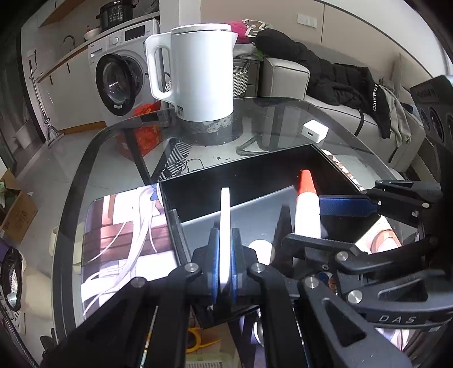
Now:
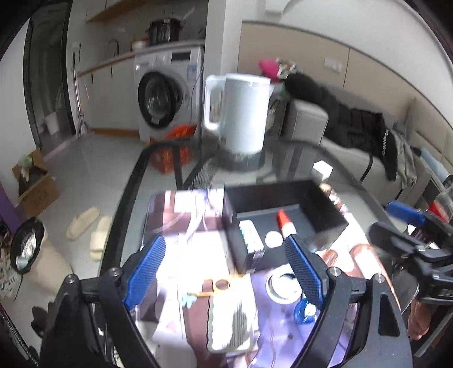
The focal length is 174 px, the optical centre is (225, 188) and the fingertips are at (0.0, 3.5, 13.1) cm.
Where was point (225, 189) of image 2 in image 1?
[161, 185]
